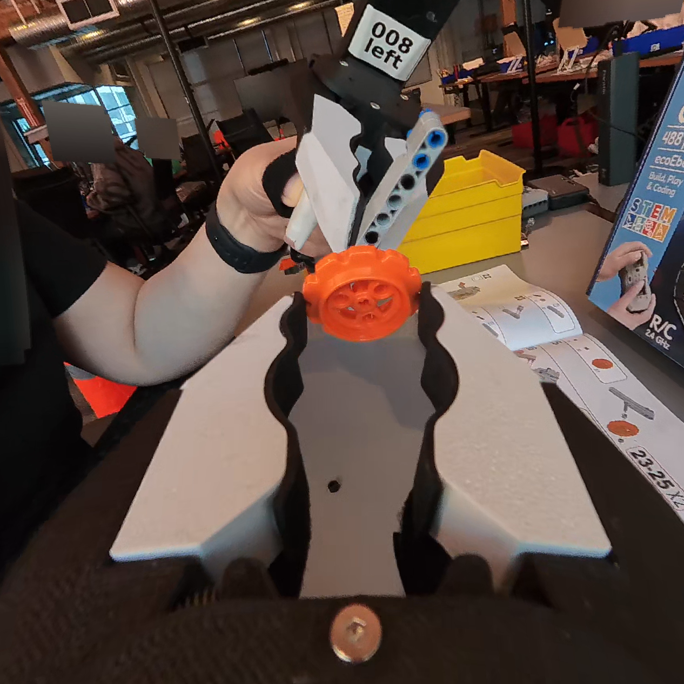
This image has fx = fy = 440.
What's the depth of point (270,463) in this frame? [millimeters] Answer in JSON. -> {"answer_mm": 77}
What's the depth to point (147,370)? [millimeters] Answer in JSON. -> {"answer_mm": 447}
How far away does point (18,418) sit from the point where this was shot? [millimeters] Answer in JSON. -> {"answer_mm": 352}
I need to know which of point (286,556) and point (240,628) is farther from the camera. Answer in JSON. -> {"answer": "point (286,556)"}
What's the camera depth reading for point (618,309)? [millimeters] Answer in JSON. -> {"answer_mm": 332}
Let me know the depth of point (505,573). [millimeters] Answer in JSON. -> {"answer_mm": 65}
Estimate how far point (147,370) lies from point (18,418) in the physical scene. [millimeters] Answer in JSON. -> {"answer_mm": 115}
